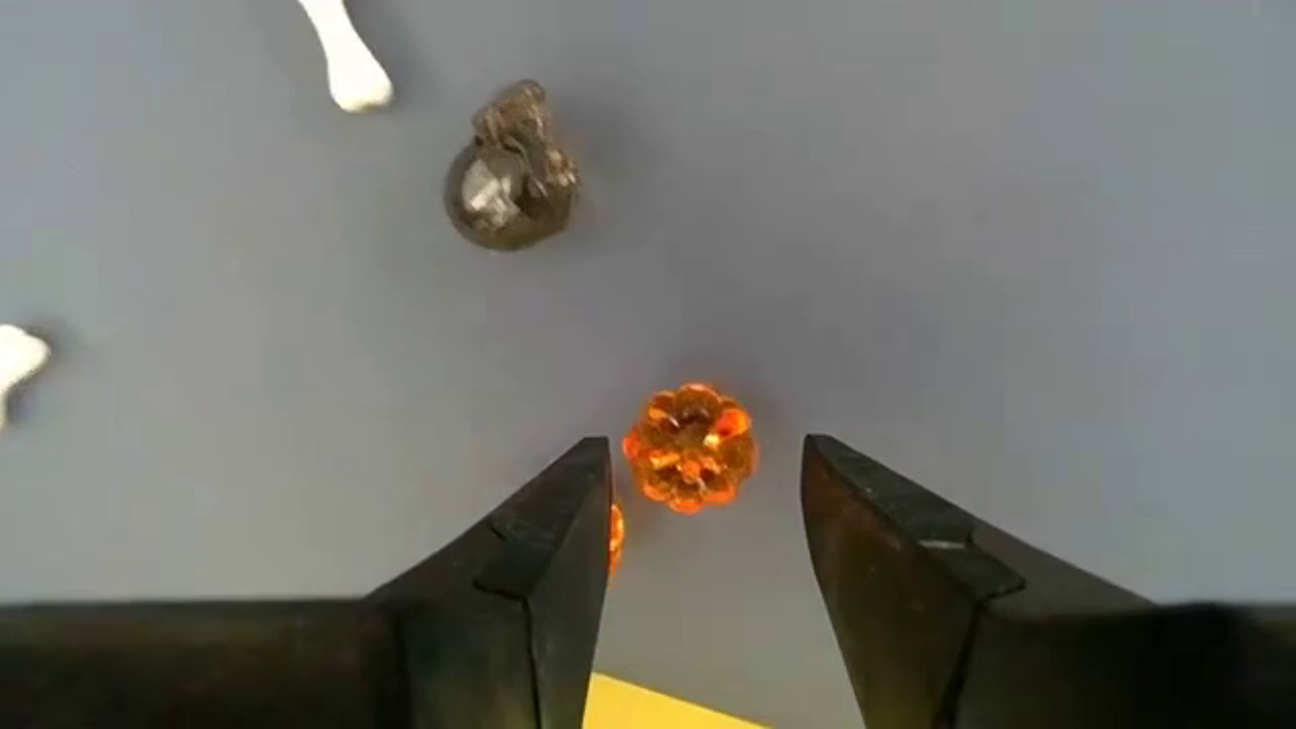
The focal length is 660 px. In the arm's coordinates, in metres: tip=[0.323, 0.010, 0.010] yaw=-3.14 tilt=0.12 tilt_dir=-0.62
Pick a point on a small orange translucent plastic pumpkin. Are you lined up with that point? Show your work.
Small orange translucent plastic pumpkin: pixel (689, 446)
Where the gripper would land: (708, 460)
Error right in the image ≈ -0.003 m
Error up in the image ≈ 0.002 m
Image right, in the arm's axes = (cos(yaw), sin(yaw)) = (cos(-3.14), sin(-3.14)) = (-1.000, -0.002)
Image up, in the arm's axes = (-sin(yaw), cos(yaw)) = (0.002, -1.000)
Move = error right × image right + error up × image up = -0.003 × (-1.000, -0.002) + 0.002 × (0.002, -1.000) = (0.003, -0.002) m
Target = tip + move = (0.323, 0.010) + (0.003, -0.002) = (0.326, 0.008) m
Distance to move = √(0.003² + (-0.002)²) = 0.004 m
Lined up (within 0.02 m)? 0.004 < 0.02, so yes
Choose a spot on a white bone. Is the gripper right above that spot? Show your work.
White bone: pixel (347, 53)
Where the gripper would land: (708, 460)
Error right in the image ≈ -0.058 m
Error up in the image ≈ 0.066 m
Image right, in the arm's axes = (cos(yaw), sin(yaw)) = (cos(-3.14), sin(-3.14)) = (-1.000, -0.002)
Image up, in the arm's axes = (-sin(yaw), cos(yaw)) = (0.002, -1.000)
Move = error right × image right + error up × image up = -0.058 × (-1.000, -0.002) + 0.066 × (0.002, -1.000) = (0.058, -0.066) m
Target = tip + move = (0.323, 0.010) + (0.058, -0.066) = (0.381, -0.056) m
Distance to move = √(0.058² + (-0.066)²) = 0.088 m
Lined up (within 0.02 m)? 0.088 ≥ 0.02, so no
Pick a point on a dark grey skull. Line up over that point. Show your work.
Dark grey skull: pixel (509, 191)
Where the gripper would land: (708, 460)
Error right in the image ≈ -0.031 m
Error up in the image ≈ 0.045 m
Image right, in the arm's axes = (cos(yaw), sin(yaw)) = (cos(-3.14), sin(-3.14)) = (-1.000, -0.002)
Image up, in the arm's axes = (-sin(yaw), cos(yaw)) = (0.002, -1.000)
Move = error right × image right + error up × image up = -0.031 × (-1.000, -0.002) + 0.045 × (0.002, -1.000) = (0.031, -0.045) m
Target = tip + move = (0.323, 0.010) + (0.031, -0.045) = (0.354, -0.035) m
Distance to move = √(0.031² + (-0.045)²) = 0.055 m
Lined up already (within 0.02 m)? 0.055 ≥ 0.02, so no
